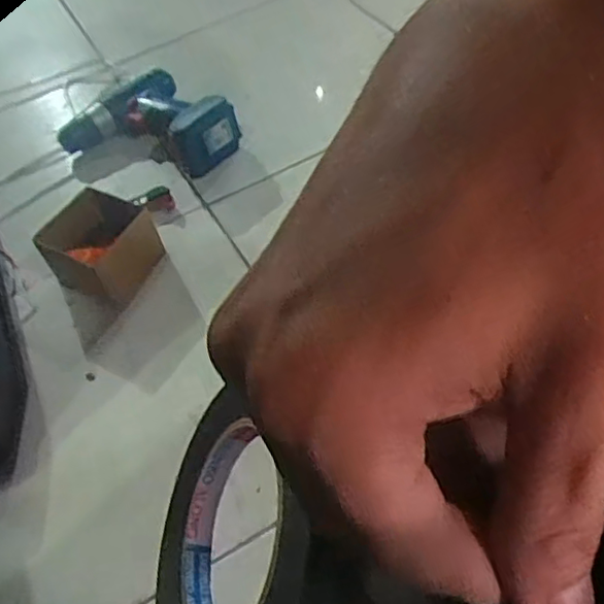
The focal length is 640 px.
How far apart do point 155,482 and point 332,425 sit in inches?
20.67

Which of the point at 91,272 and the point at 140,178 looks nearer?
the point at 91,272

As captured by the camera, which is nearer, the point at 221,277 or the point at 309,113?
the point at 221,277

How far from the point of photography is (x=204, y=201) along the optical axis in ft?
2.629

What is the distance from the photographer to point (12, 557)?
551mm

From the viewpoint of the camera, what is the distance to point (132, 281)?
0.724 metres

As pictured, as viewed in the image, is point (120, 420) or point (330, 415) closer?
point (330, 415)

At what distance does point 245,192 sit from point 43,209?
28.2 centimetres

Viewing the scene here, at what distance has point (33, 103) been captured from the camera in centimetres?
101.0

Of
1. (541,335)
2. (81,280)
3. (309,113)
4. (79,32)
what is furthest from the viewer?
(309,113)

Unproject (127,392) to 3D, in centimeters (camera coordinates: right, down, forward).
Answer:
(-17.4, 9.0, 64.1)

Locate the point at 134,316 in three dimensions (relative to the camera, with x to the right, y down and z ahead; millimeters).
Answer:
(-183, 16, 704)

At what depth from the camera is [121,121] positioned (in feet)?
2.839

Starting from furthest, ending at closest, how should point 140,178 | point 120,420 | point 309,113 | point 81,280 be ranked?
point 309,113 > point 140,178 > point 81,280 > point 120,420

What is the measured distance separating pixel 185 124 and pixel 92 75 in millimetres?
327

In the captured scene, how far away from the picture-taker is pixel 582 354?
10.4 cm

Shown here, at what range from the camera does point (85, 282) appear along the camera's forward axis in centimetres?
69.0

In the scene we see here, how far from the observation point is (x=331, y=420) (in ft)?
0.344

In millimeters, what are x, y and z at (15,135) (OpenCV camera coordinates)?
(-470, -274, 1060)

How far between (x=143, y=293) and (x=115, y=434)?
0.571ft

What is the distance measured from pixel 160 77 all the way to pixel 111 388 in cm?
46.0

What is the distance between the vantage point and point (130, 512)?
57.7 centimetres

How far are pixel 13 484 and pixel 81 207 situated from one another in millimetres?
297
